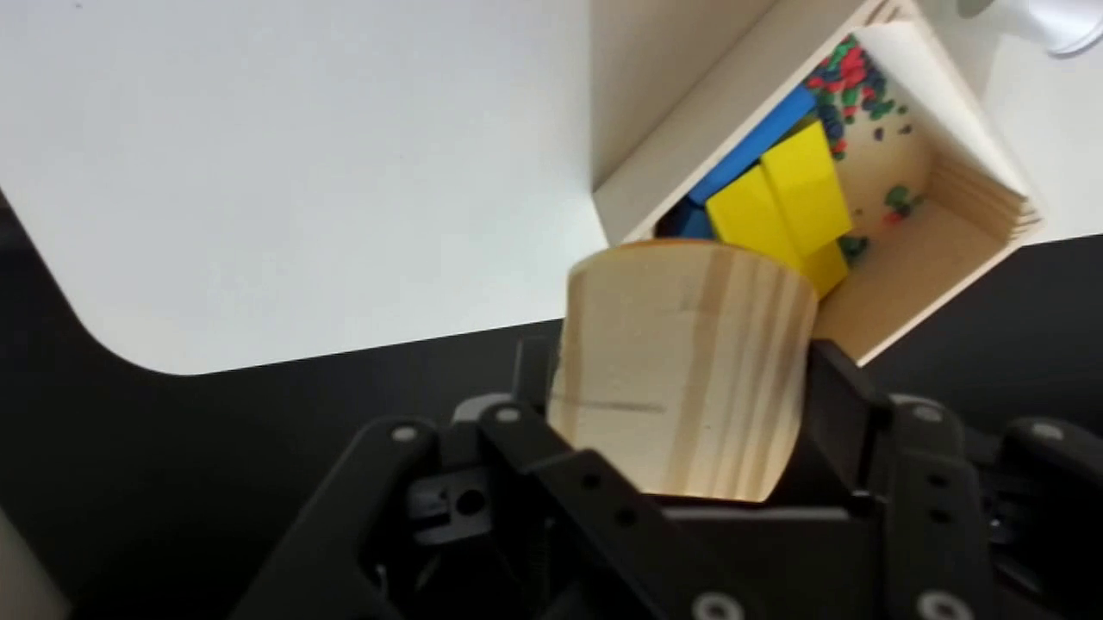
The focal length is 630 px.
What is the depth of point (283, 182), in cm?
28.4
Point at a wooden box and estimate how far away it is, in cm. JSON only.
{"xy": [882, 169], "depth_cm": 30.4}
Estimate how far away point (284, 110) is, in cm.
26.8
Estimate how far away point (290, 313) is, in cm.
31.8
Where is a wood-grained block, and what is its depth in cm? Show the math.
Position in the image: (680, 369)
Edge pixels: (559, 350), (802, 385)
Size in the image = √((802 − 559)² + (385 − 350)²) = 246 px
Real size ≈ 6.3 cm
Distance = focal length × real size ÷ size in the image = 630 × 6.3 ÷ 246 = 16.1 cm
